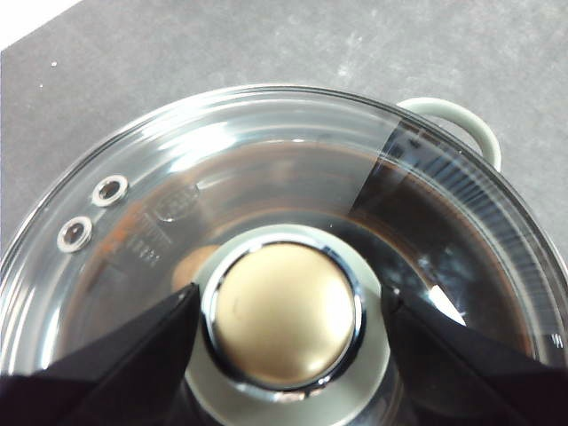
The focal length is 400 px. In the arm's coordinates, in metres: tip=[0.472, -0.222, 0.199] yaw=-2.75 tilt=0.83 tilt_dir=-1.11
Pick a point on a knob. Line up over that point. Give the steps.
Knob: pixel (282, 314)
Spot straight below the gripper: (290, 295)
Offset right in the picture ≈ -0.002 m
Offset up in the picture ≈ -0.009 m
Picture right, in the arm's axes = (cos(yaw), sin(yaw)) = (cos(-2.75), sin(-2.75)) = (-0.924, -0.382)
Picture up, in the arm's axes = (-sin(yaw), cos(yaw)) = (0.382, -0.924)
Move = offset right × picture right + offset up × picture up = -0.002 × (-0.924, -0.382) + (-0.009) × (0.382, -0.924) = (-0.002, 0.009) m
Target = tip + move = (0.472, -0.222) + (-0.002, 0.009) = (0.470, -0.213) m
Length of the move = √((-0.002)² + 0.009²) = 0.009 m
Lined up already (within 0.02 m)? 0.009 < 0.02, so yes
